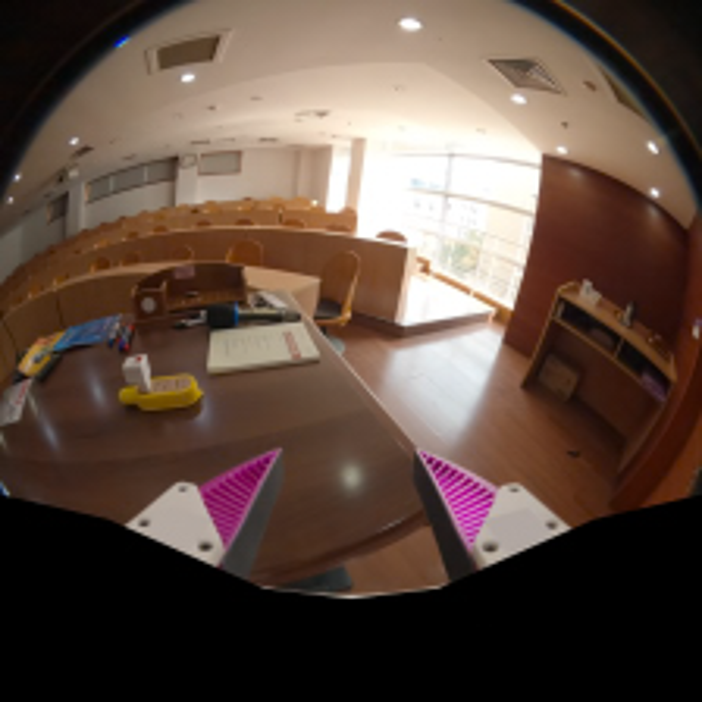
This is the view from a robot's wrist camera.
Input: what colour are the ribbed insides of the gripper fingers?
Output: they're bright pinkish purple.
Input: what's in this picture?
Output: it's a fisheye view of a lecture hall with rows of curved desks and wooden chairs, seen over a dark brown table with a book and a few other things on it, with two gripper fingers in front.
Input: Can you tell how far the surface at x=136, y=452 is from the camera?
Output: 0.32 metres.
Input: Say the depth of the dark brown table at x=314, y=424.
Output: 0.46 metres.
Input: How far is the wooden floor at x=471, y=393 from where the picture was taken?
Output: 2.18 metres.
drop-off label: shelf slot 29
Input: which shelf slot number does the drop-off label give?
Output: the label gives shelf slot 29.
